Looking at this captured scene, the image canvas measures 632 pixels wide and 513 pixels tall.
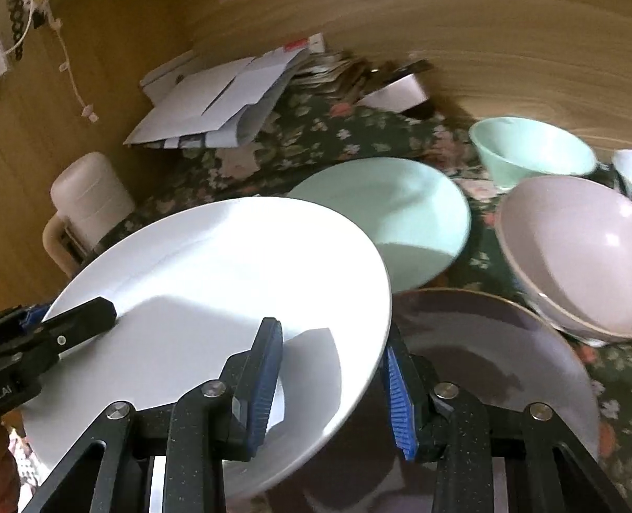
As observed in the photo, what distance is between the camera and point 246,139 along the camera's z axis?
0.273m

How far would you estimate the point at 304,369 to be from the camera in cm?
11.5

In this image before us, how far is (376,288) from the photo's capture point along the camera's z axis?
0.389 feet

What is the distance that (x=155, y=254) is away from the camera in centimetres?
18.6

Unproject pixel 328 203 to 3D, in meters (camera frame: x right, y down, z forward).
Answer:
(0.013, -0.056, 0.335)

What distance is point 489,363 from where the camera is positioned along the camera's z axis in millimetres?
175

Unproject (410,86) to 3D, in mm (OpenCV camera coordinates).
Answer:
(98, -179, 295)

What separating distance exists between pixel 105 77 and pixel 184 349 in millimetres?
381

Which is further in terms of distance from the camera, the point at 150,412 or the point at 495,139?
the point at 495,139

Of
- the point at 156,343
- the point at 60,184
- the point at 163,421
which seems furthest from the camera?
the point at 60,184

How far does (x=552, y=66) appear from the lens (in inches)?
9.75

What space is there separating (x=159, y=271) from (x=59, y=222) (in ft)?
0.665

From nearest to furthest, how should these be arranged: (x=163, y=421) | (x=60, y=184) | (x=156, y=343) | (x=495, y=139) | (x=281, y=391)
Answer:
1. (x=163, y=421)
2. (x=281, y=391)
3. (x=156, y=343)
4. (x=60, y=184)
5. (x=495, y=139)

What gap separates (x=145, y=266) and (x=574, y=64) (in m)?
0.463

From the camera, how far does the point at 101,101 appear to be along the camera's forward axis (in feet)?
1.013

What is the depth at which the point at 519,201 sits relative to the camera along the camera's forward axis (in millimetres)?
211

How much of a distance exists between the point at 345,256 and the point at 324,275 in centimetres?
1.2

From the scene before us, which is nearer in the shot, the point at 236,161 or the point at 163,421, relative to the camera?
the point at 163,421

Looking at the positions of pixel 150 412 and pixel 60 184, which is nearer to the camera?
pixel 150 412

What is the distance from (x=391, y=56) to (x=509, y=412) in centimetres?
39.7

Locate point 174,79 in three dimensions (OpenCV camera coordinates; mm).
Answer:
(-213, -261, 396)

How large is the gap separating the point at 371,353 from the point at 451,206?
21.6 cm

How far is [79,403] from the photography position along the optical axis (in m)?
0.119
